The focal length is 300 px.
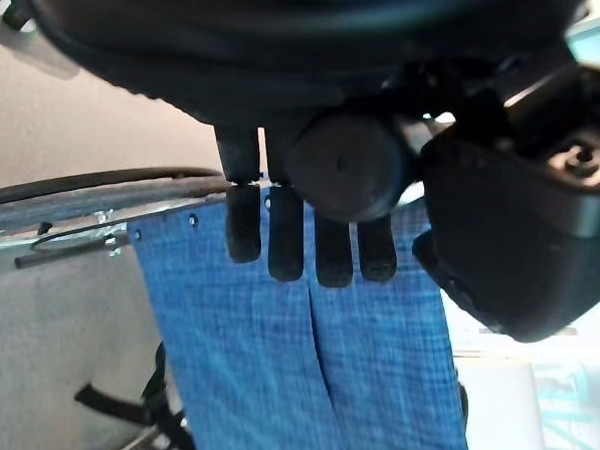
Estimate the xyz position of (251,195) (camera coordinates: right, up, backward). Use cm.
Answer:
(-2.2, 1.3, -14.1)

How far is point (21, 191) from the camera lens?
0.21m

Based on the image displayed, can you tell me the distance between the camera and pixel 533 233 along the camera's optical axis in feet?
0.17

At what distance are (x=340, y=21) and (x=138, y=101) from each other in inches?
35.51

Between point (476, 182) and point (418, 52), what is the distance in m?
0.03

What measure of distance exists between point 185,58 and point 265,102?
18mm

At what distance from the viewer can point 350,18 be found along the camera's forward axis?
4.2cm

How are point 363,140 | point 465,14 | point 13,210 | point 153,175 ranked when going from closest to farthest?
point 465,14 → point 363,140 → point 13,210 → point 153,175

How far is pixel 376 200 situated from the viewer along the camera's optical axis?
66 mm

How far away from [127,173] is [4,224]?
8.0 centimetres

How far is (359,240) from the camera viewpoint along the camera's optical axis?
0.14 metres

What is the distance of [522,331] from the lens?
6.3 cm

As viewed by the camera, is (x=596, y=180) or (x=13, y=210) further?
(x=13, y=210)

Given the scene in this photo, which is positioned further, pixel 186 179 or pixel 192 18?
pixel 186 179

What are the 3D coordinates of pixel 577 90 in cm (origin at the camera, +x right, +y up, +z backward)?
(5.5, 2.7, -5.8)

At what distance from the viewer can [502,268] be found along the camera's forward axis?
0.201 feet

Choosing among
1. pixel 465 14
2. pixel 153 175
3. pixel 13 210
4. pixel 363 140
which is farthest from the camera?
pixel 153 175

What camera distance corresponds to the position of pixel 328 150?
6.9 cm

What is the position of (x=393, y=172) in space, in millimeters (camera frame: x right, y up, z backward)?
(20, 11, -63)

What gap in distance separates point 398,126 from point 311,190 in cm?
2.4

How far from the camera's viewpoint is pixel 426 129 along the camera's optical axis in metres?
0.07

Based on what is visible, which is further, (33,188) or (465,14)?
(33,188)

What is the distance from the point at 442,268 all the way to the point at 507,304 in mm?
18
